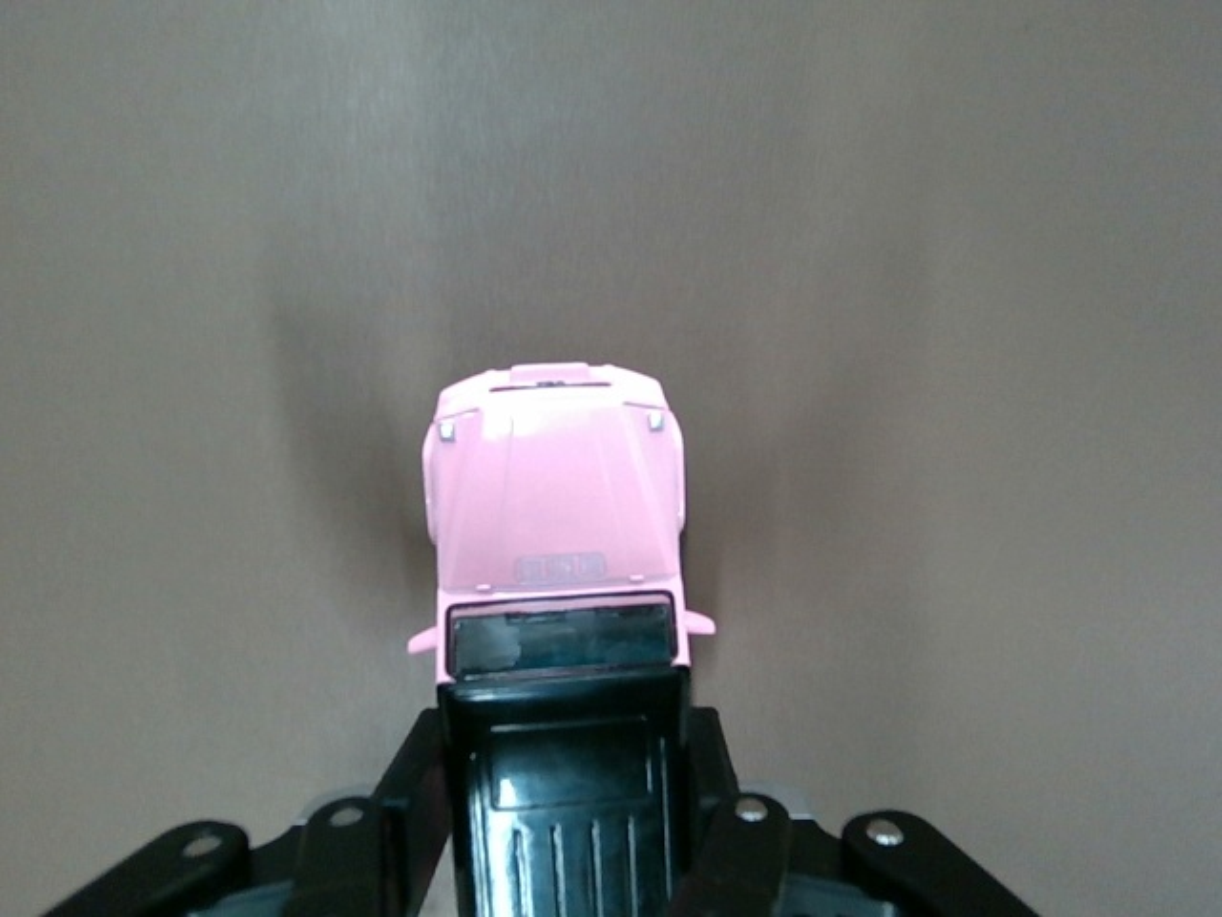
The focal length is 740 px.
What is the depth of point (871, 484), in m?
0.176
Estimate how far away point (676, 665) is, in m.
0.133
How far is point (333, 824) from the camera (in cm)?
11.3
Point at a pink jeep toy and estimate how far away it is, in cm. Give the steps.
Location: (554, 459)
Opposite edges: (541, 366), (563, 671)
Size in the image = √((563 - 541)² + (671 - 366)²) = 306 px
Physical size ≈ 5.8 cm
Depth = focal length · physical size / size in the image = 740 · 5.8 / 306 = 14.0 cm
